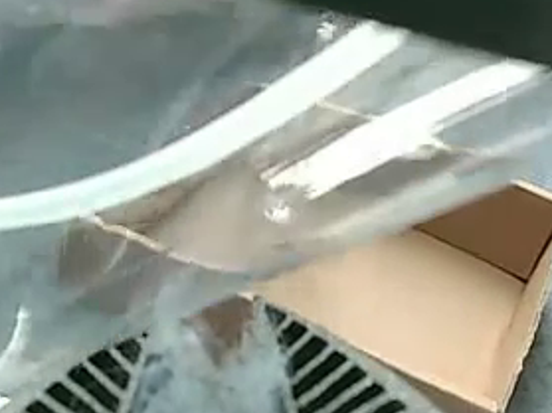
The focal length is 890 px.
[INFO] camera-to-point x=461, y=257 distance: 40.9 cm
[INFO] measured depth of point x=485, y=332: 36.7 cm
[INFO] farther one between point x=291, y=332 and point x=513, y=285: Point x=513, y=285
[INFO] point x=48, y=406 or point x=382, y=267 nearer camera: Point x=48, y=406
